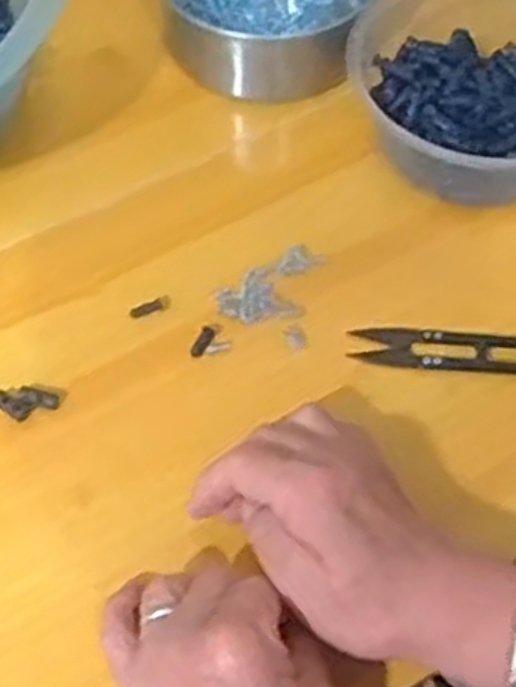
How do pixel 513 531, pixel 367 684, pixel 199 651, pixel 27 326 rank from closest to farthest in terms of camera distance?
pixel 199 651, pixel 367 684, pixel 513 531, pixel 27 326

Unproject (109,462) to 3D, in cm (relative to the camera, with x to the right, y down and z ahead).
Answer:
(-6.6, 5.3, 44.4)

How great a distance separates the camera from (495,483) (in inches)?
17.50

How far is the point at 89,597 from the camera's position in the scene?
40.8 cm

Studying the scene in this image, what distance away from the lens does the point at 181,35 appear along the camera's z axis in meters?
0.564

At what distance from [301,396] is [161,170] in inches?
7.28

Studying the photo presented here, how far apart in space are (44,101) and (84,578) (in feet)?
0.943

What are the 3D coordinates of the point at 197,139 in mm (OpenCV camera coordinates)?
(-35, -119, 592)

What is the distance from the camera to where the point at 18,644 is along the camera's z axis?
1.306ft

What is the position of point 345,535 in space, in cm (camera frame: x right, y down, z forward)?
(3.1, 6.9, 36.1)

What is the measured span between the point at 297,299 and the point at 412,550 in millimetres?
158

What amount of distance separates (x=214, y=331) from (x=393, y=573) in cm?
16.7

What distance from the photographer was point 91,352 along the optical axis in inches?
18.74

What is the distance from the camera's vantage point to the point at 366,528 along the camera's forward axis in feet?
1.209

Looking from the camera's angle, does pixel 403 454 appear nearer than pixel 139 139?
Yes

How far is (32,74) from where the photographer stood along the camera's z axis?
578 mm

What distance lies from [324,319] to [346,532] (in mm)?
147

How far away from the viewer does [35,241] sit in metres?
0.528

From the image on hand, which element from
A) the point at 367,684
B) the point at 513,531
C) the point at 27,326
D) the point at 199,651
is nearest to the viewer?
the point at 199,651

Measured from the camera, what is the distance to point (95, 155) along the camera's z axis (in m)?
0.570

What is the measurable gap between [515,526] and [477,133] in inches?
8.44

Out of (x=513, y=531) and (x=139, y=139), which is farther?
(x=139, y=139)
